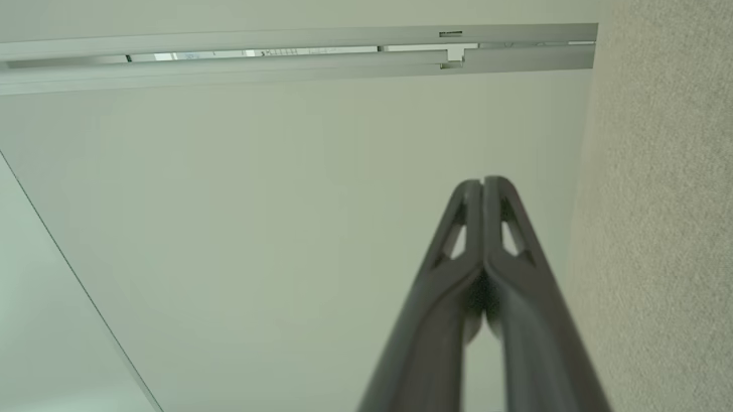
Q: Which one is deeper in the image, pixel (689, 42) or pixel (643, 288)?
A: pixel (643, 288)
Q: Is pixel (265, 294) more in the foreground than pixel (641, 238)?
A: No.
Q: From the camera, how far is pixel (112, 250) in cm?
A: 96.5
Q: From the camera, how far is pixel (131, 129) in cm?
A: 83.0
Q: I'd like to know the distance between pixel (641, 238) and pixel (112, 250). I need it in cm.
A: 90.6
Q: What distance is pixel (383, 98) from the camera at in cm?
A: 76.4
